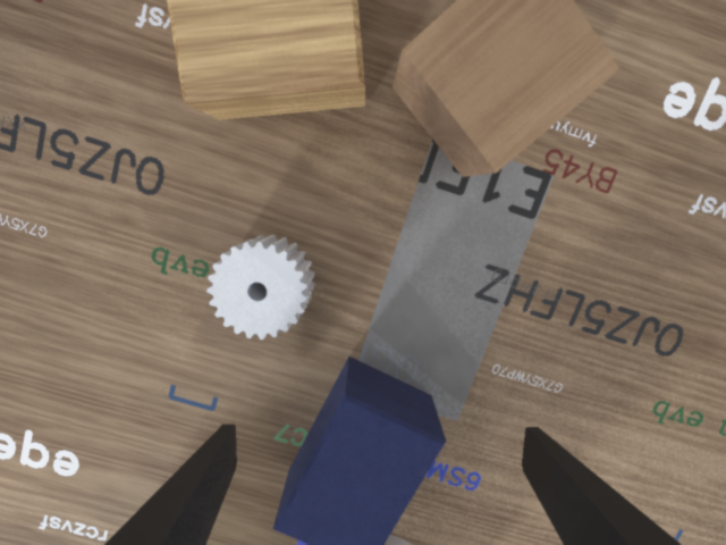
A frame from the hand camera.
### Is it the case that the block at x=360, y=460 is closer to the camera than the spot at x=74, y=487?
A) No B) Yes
B

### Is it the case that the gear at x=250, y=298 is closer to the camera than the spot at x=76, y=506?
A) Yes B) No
A

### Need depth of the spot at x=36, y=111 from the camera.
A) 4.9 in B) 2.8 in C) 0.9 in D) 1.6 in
A

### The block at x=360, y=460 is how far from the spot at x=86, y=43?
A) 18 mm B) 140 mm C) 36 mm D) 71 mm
B

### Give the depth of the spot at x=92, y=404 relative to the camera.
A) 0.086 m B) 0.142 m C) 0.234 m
B

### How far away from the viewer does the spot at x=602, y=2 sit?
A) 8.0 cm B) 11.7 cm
B

